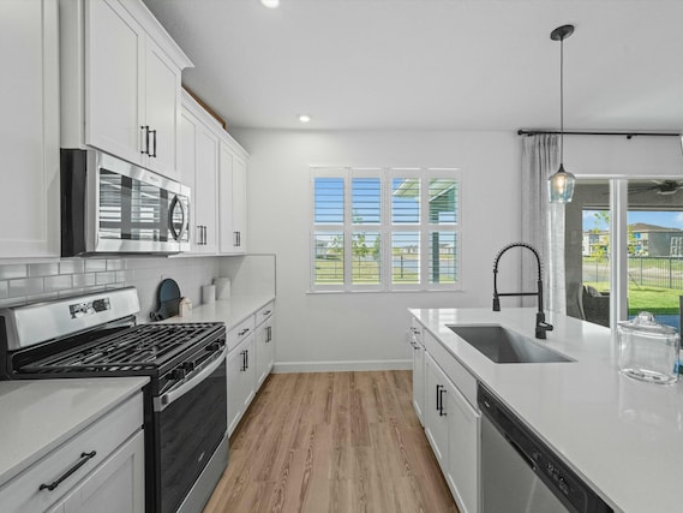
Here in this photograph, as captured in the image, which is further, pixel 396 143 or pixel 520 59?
pixel 396 143

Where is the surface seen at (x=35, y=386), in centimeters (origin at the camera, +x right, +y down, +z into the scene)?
(-111, 47, 131)

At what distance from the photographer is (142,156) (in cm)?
176

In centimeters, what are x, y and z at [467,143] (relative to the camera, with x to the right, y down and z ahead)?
(147, -131, 393)

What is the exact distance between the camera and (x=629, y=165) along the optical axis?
3.93 m

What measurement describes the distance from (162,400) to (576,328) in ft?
7.34

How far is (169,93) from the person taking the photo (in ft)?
6.68

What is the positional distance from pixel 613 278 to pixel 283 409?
13.2 feet

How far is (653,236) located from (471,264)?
2.34m

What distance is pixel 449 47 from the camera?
2.32m

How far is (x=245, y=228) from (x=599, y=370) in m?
3.33

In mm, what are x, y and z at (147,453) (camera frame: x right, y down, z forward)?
(-746, 760, 1367)

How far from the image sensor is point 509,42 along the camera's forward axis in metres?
2.26

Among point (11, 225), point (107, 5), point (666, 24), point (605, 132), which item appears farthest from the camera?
point (605, 132)

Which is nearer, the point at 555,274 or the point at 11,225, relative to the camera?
the point at 11,225

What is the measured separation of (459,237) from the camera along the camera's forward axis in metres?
3.95

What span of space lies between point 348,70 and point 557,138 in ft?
8.88

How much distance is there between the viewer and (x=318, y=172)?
3.92 meters

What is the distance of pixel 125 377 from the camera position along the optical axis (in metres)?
1.36

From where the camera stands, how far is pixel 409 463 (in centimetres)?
219

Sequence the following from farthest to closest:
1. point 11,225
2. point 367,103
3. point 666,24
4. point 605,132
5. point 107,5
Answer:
point 605,132 > point 367,103 > point 666,24 > point 107,5 > point 11,225

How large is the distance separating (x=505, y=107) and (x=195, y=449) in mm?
3697

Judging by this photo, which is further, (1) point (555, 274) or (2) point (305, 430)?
(1) point (555, 274)
